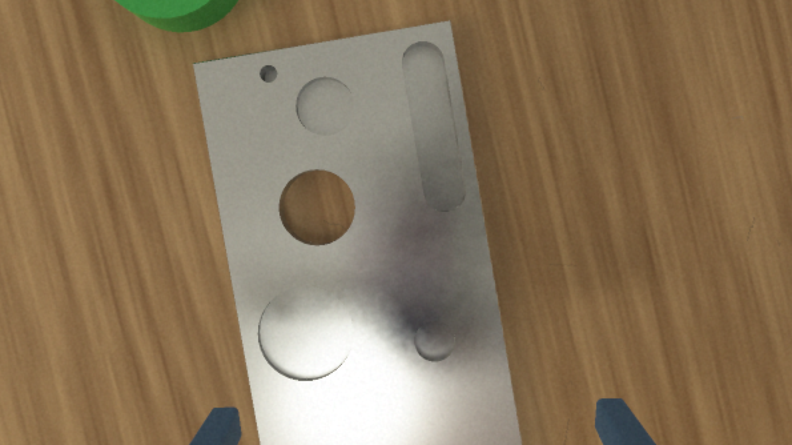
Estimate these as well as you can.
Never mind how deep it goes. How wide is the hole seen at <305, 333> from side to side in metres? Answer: About 0.04 m.
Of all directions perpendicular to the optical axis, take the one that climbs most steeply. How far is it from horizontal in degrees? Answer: About 3°.
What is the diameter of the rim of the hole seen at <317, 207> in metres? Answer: About 0.03 m.
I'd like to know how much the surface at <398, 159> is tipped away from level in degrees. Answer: About 0°.
